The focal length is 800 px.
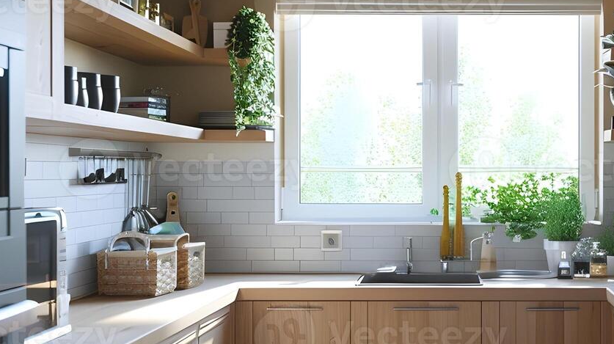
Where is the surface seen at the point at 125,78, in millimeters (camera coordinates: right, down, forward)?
(-809, -421, 3846)

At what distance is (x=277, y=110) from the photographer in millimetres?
3987

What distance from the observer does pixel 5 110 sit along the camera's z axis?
5.53 ft

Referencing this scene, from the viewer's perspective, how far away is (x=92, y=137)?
3.40 meters

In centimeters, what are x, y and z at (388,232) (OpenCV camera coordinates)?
(40, 30, 396)

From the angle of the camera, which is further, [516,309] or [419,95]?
[419,95]

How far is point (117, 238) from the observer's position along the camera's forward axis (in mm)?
3365

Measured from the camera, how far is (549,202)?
3.72 metres

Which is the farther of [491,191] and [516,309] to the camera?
[491,191]

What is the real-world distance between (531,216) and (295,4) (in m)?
1.54

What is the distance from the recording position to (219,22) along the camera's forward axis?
3.96 m

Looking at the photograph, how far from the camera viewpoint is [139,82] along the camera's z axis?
13.1ft

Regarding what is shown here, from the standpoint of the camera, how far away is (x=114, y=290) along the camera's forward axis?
3271mm

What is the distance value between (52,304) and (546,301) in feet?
6.27

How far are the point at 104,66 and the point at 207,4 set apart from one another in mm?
692

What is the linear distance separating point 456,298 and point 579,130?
123 cm

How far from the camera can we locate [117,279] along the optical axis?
3.27m

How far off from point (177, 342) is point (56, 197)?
772mm

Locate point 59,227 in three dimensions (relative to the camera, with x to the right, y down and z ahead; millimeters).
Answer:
(-688, 160, 2418)

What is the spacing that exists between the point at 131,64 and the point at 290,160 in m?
0.87
